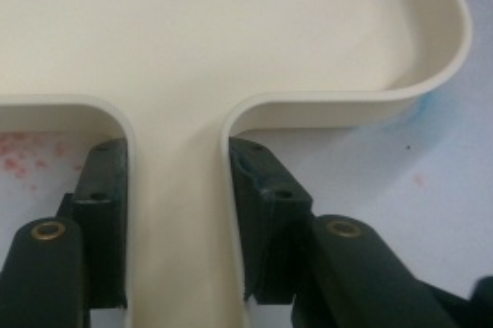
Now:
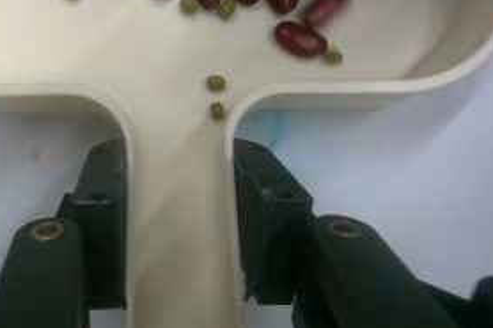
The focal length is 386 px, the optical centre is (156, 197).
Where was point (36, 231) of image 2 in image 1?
on the gripper
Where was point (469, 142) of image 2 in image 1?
out of view
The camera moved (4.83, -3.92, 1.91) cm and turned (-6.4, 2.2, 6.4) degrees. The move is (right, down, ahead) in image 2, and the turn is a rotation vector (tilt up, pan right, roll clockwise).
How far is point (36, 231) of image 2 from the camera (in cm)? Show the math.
Same point in image 1: it moves with the camera, so can't triangulate
Depth ≈ 6.0 cm
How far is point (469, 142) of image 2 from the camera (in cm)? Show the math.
Same point in image 1: out of view, so can't triangulate
Depth ≈ 11.2 cm
